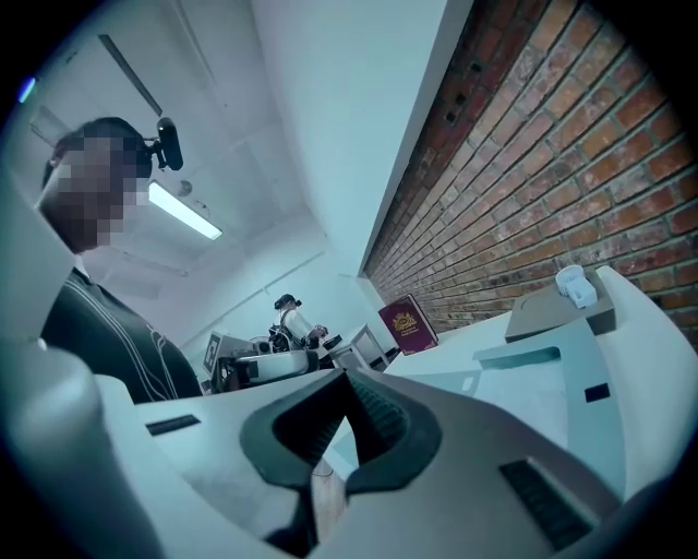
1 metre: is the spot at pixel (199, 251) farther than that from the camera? yes
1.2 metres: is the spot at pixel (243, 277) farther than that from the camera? yes
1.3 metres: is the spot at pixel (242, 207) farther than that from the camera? yes
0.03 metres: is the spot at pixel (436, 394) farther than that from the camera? yes
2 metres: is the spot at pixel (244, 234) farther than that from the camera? yes
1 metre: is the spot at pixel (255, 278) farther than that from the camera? yes
